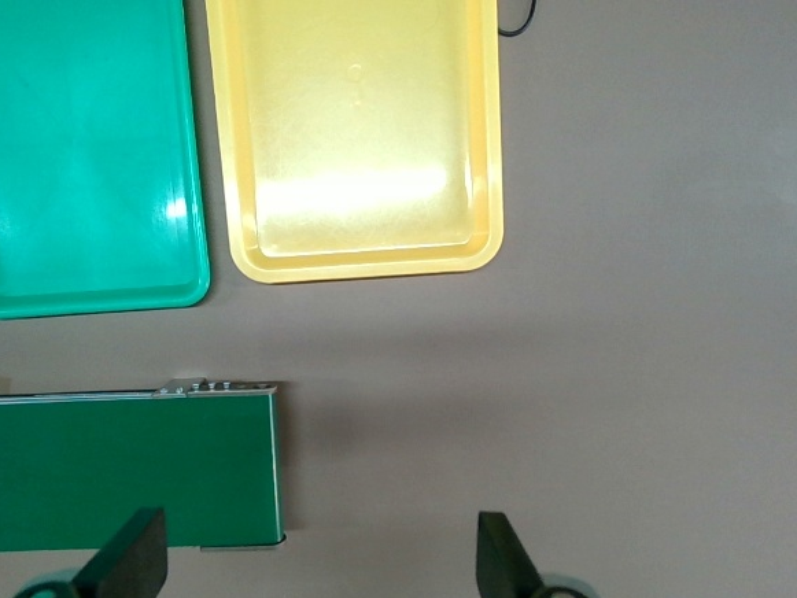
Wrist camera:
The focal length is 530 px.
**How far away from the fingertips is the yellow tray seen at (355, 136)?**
44.0 cm

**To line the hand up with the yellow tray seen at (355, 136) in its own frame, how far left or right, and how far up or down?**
0.9 cm to the right, 21.0 cm up

